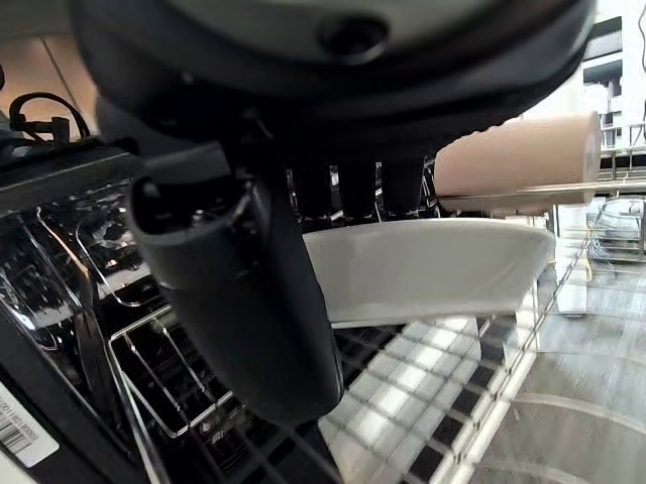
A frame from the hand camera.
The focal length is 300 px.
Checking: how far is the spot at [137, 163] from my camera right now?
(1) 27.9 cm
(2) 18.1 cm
(2)
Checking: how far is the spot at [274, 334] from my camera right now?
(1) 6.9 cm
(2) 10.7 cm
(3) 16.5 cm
(1)
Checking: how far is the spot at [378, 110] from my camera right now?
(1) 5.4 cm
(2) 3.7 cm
(1)
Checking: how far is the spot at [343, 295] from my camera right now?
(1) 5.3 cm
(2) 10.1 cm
(2)
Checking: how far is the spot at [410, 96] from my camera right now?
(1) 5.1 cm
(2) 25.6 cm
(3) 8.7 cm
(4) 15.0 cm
(1)
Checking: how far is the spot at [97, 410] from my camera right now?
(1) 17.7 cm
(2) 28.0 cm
(1)
